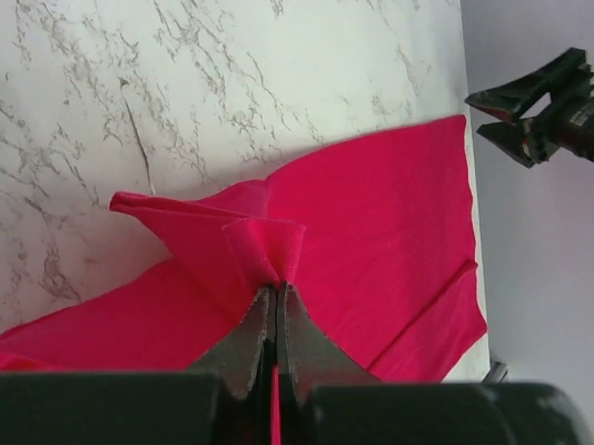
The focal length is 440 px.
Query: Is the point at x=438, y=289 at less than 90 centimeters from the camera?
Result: yes
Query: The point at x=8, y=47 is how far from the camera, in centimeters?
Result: The depth is 21.4 centimeters.
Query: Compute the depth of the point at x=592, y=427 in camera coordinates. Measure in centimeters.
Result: Close to 73.9 centimeters.
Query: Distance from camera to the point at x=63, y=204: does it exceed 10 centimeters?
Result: yes
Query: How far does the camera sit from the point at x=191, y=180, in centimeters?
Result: The point at x=191, y=180 sits about 29.6 centimeters away.
